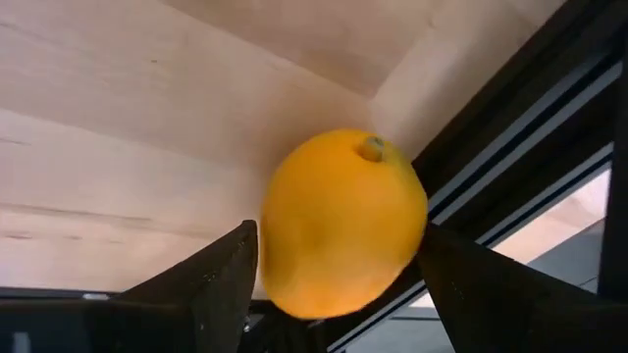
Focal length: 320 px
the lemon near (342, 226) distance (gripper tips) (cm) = 2
